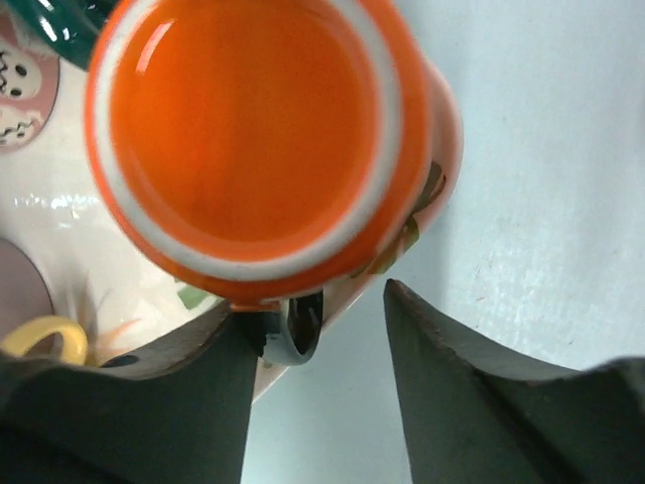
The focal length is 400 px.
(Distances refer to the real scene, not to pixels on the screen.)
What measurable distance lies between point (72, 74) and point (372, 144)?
185mm

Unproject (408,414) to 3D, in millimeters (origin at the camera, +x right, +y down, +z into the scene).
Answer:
(22, 45, 104)

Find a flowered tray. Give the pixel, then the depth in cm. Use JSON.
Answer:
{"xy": [49, 217], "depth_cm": 20.7}

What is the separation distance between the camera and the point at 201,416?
2.88 inches

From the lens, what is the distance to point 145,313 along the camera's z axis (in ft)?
0.659

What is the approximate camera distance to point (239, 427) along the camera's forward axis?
10.1 cm

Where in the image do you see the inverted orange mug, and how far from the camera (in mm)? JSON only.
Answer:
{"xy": [241, 121], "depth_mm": 86}

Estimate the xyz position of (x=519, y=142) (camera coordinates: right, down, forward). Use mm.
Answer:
(76, -40, 154)

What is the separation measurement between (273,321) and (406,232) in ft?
0.220

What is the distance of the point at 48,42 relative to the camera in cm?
12.8

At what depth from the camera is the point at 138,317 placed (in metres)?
0.202

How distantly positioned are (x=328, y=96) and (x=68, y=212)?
182 mm

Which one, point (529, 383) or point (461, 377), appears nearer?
point (529, 383)

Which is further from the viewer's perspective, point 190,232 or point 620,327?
point 620,327

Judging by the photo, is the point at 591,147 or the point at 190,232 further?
the point at 591,147

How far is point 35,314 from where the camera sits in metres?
0.205

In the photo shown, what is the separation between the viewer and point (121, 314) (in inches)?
8.05

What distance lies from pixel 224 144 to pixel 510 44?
12.6 centimetres

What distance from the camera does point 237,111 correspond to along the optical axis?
8.6 centimetres
